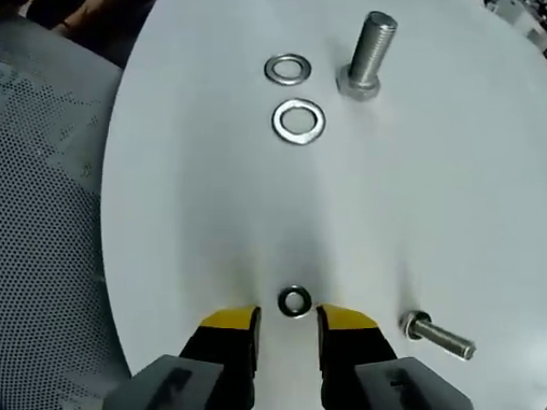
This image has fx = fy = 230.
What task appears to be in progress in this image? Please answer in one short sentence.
The gripper appears to be picking up or placing a small metal ring on a white surface.
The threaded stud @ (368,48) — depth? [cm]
approximately 10.5 cm
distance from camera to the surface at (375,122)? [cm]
approximately 14.6 cm
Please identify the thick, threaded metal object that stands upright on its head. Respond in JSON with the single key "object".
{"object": "bolt"}
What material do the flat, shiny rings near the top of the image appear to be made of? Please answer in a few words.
Silver-coloured metal, possibly steel.
